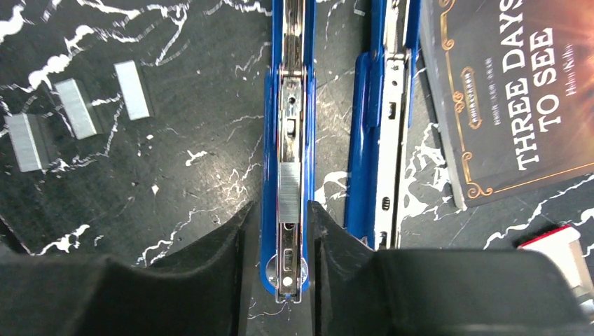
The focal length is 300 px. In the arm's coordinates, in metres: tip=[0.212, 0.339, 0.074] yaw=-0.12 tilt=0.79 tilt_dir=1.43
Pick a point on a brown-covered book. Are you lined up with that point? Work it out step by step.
Brown-covered book: pixel (508, 48)
Going straight down, the gripper lands at: (282, 197)
Offset right in the picture ≈ 0.141 m
Offset up in the picture ≈ 0.091 m
Picture right, in the arm's axes = (cos(yaw), sin(yaw)) = (cos(-0.12), sin(-0.12)) = (0.993, -0.120)
Picture up, in the arm's axes = (-sin(yaw), cos(yaw)) = (0.120, 0.993)
Move = offset right * picture right + offset up * picture up = 0.141 * (0.993, -0.120) + 0.091 * (0.120, 0.993) = (0.151, 0.073) m
Target = tip + move = (0.212, 0.339) + (0.151, 0.073) = (0.363, 0.412) m
Distance to move = sqrt(0.151^2 + 0.073^2) = 0.168 m
Lined up (within 0.02 m)? 0.168 >= 0.02, so no
